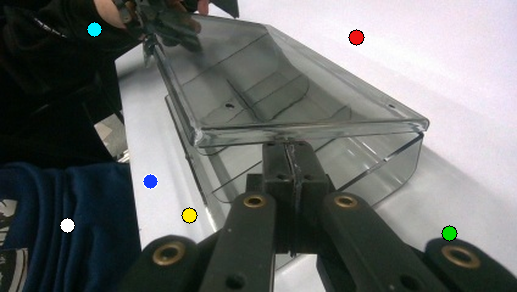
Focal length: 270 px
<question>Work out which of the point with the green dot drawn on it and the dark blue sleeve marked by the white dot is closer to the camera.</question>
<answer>The point with the green dot drawn on it.</answer>
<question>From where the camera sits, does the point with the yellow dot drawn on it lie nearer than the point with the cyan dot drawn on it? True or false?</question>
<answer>True.</answer>
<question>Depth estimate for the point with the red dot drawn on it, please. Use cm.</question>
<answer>~28.3 cm.</answer>
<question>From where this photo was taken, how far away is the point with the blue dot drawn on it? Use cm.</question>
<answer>~25.4 cm.</answer>
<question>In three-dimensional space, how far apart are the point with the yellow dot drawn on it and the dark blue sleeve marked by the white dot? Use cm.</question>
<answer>~10.5 cm.</answer>
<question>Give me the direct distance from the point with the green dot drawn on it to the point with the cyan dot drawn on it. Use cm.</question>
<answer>~41.3 cm.</answer>
